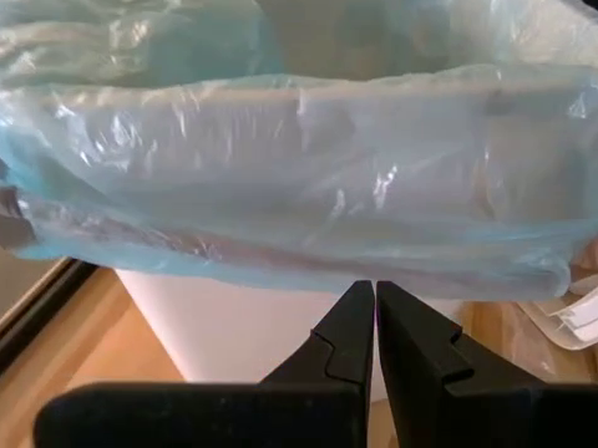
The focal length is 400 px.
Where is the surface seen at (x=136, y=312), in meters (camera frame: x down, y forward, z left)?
(0.084, 0.389, 0.151)

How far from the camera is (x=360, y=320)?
78 millimetres

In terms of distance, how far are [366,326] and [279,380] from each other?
0.077ft

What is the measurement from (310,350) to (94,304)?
0.388 meters

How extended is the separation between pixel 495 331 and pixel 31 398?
0.401 meters

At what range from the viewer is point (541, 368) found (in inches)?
13.44

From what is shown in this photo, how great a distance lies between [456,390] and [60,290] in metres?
0.422

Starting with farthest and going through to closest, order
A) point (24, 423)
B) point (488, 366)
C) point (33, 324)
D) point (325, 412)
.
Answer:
point (33, 324) > point (24, 423) > point (488, 366) > point (325, 412)

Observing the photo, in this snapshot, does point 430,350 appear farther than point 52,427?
Yes

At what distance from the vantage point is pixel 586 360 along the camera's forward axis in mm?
346

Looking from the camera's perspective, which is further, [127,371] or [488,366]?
[127,371]

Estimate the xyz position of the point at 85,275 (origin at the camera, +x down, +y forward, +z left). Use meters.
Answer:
(0.051, 0.415, 0.210)

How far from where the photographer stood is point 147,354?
0.359 meters

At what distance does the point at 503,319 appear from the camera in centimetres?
37.8

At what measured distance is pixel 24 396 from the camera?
33.6 centimetres

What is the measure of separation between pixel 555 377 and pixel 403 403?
1.139ft

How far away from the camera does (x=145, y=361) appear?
354mm

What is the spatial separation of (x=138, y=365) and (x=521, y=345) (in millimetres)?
343

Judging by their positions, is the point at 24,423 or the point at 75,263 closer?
the point at 24,423

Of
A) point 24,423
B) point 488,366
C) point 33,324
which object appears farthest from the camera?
point 33,324

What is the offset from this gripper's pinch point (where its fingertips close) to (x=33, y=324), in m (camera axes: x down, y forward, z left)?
(0.069, 0.265, 0.253)

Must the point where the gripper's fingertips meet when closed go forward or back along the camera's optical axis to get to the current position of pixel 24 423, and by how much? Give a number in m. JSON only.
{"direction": "forward", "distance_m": 0.213}

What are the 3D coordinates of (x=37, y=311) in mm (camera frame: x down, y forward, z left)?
(79, 378, 232)

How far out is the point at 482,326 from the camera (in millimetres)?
373

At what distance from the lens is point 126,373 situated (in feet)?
1.137

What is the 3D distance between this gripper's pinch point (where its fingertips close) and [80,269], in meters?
0.383
